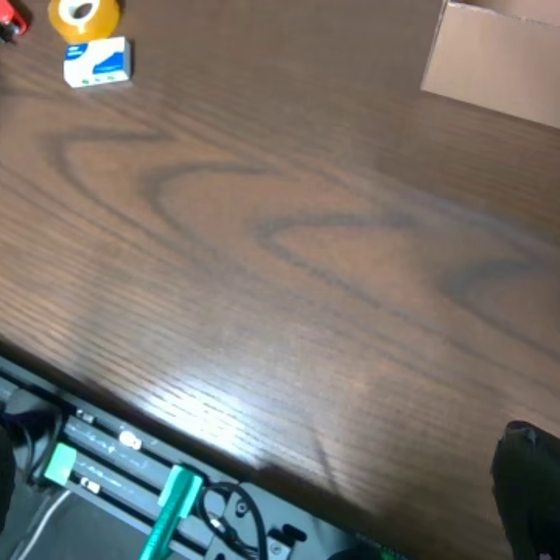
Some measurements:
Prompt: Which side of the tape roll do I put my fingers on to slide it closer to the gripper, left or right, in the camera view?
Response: Left

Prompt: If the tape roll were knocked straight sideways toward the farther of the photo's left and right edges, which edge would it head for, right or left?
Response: Right

